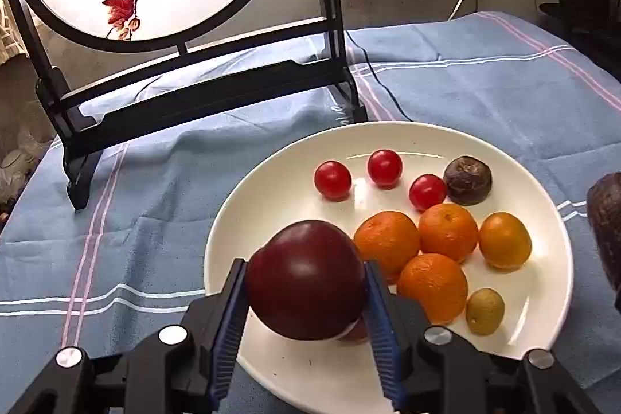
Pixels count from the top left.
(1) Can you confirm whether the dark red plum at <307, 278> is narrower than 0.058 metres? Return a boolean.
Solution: true
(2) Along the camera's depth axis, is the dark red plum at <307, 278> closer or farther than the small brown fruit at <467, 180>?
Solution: closer
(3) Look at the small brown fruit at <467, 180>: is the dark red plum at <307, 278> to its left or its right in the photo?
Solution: left
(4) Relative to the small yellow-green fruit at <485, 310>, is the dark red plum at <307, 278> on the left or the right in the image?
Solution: left
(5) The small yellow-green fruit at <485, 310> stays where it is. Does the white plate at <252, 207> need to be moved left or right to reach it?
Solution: right
